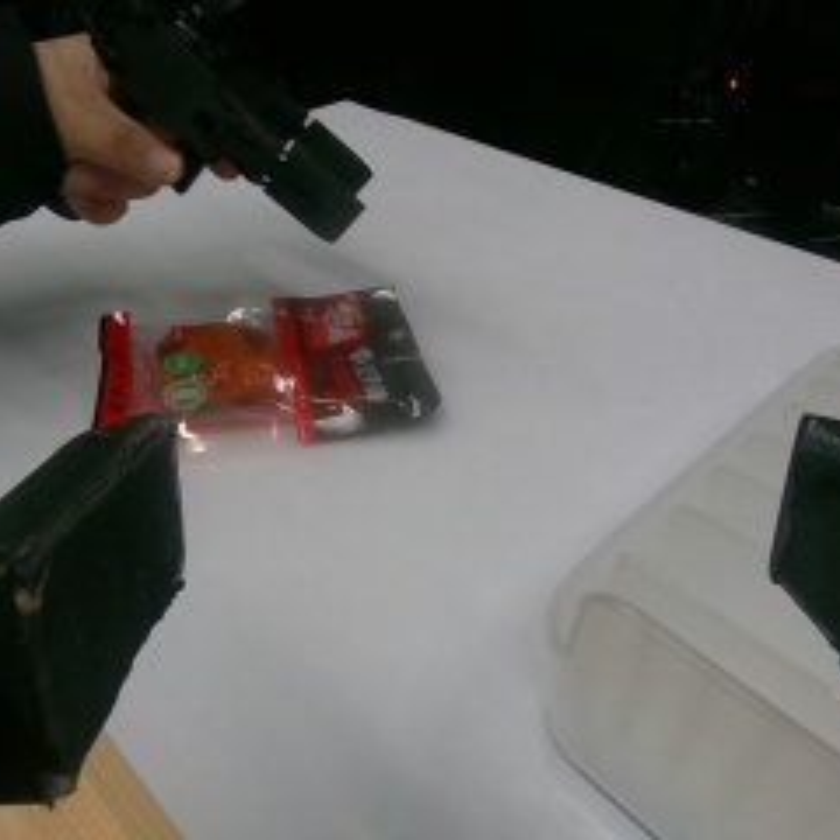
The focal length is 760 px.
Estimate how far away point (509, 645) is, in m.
0.264
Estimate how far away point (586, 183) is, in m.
0.595
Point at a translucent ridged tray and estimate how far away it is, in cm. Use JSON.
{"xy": [715, 722], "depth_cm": 16.1}
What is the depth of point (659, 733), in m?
0.180
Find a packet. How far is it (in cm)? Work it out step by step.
Pixel: (306, 362)
Edges: (99, 388), (420, 358)
Apparent span = √((420 - 99)² + (388 - 358)²) = 322 px
Actual span ≈ 15.1 cm
Depth = focal length × actual span / apparent span = 760 × 15.1 / 322 = 35.6 cm
